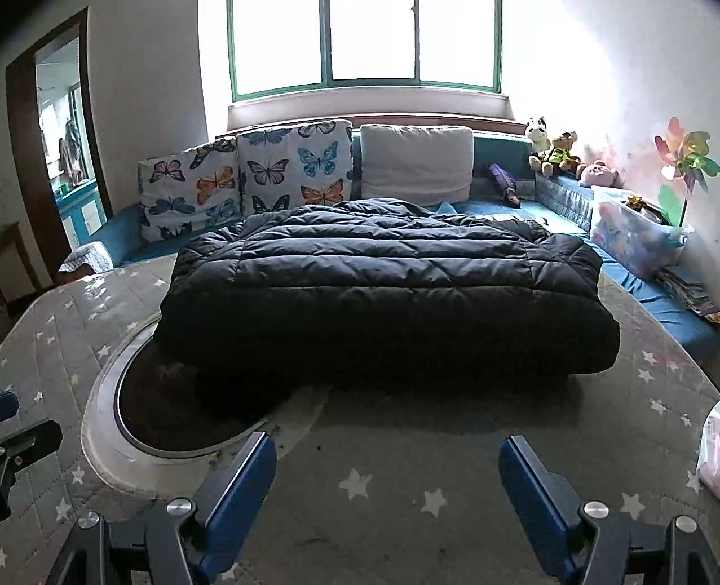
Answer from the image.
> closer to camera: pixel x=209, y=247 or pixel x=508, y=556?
pixel x=508, y=556
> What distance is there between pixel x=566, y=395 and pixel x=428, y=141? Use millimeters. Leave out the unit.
1867
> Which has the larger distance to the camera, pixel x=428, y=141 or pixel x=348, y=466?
pixel x=428, y=141
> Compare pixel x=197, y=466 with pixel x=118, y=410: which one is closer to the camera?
pixel x=197, y=466
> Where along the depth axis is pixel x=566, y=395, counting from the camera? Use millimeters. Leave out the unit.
252
